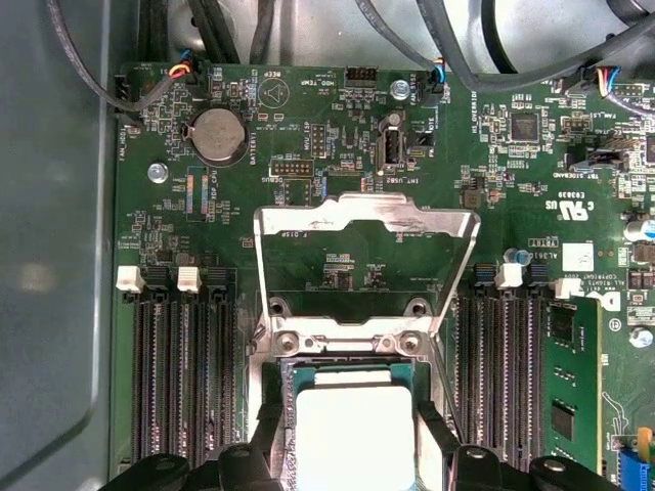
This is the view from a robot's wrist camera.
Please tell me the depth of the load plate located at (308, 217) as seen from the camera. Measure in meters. 0.106m.
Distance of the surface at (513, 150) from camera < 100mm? No.
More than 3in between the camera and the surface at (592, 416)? Yes.
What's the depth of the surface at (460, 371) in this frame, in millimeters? 159mm.
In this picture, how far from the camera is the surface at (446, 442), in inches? 4.7in.
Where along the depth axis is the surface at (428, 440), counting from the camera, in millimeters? 131mm.
